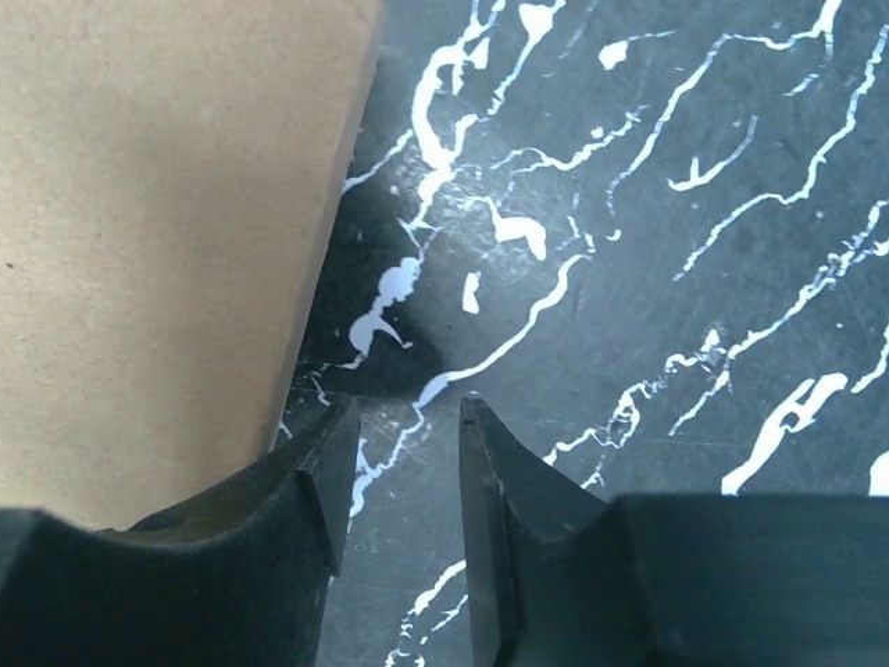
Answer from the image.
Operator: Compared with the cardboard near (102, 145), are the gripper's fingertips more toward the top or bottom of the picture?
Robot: bottom
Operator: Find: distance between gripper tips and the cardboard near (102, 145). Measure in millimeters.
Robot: roughly 93 millimeters
